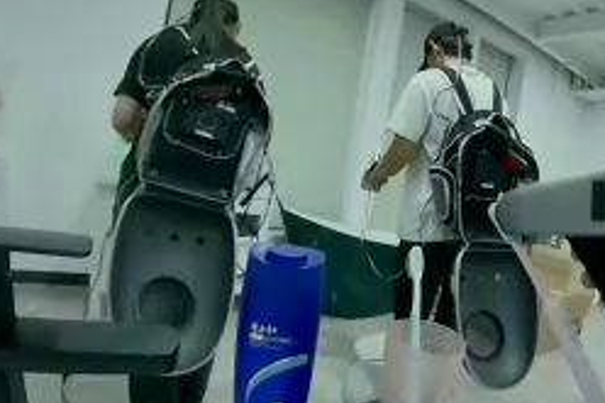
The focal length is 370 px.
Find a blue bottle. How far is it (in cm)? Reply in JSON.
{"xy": [276, 330], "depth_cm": 23.5}
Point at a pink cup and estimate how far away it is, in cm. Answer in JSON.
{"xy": [418, 367], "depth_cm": 31.7}
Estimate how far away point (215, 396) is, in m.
1.418
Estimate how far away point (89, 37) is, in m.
1.905
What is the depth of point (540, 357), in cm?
227.2
